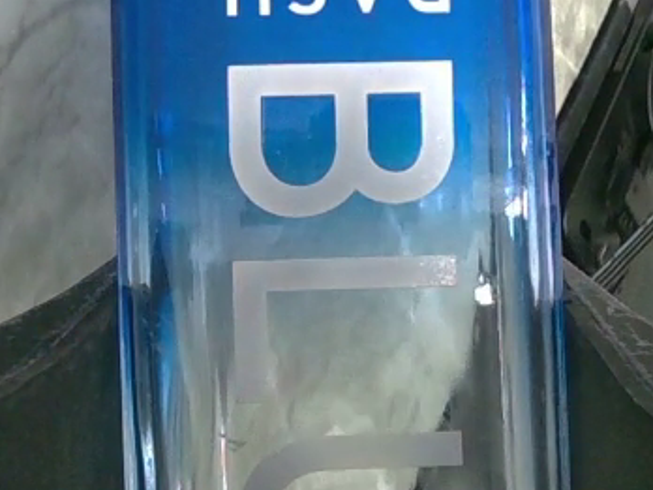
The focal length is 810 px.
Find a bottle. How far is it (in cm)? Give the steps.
Position in the image: (334, 83)
Opposite edges: (119, 163), (552, 151)
Apparent size = √((552 - 119)² + (163 - 151)²) = 433 px
Real size ≈ 5.7 cm
Depth = focal length × real size / apparent size = 810 × 5.7 / 433 = 10.7 cm
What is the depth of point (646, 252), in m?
0.372
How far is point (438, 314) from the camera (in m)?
0.105
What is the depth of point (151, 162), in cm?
10.3
